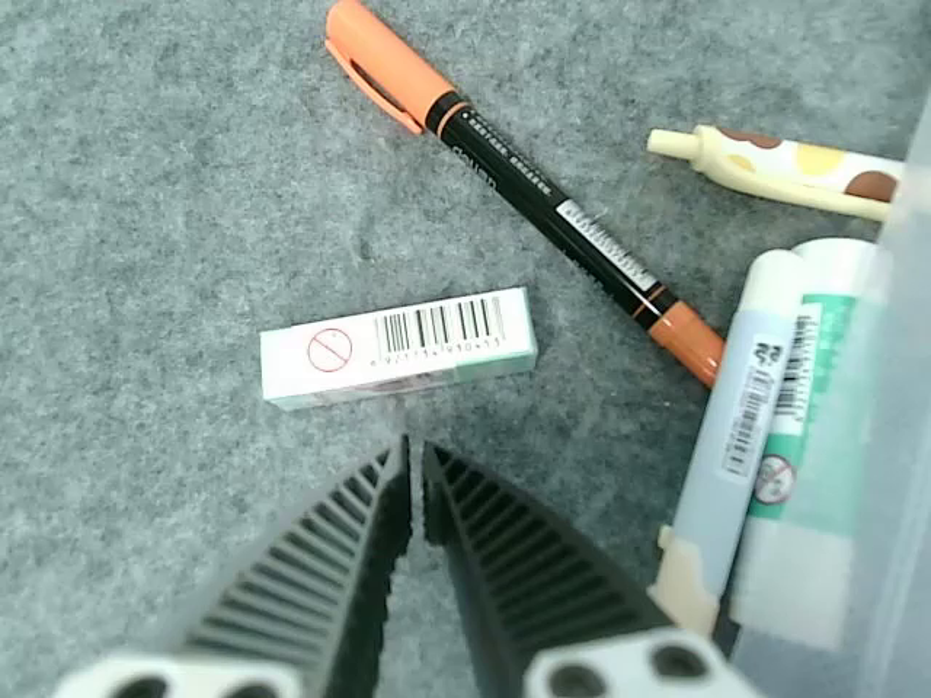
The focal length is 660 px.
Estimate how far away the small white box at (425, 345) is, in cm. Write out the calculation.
Real size: about 5.9 cm
Opposite edges: (263, 372), (531, 328)
Apparent size = sqrt((531 - 263)^2 + (372 - 328)^2) = 272 px
Depth = focal length * real size / apparent size = 660 * 5.9 / 272 = 14.3 cm
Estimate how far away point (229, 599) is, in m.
0.090
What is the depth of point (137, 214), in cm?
16.9
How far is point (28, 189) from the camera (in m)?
0.173
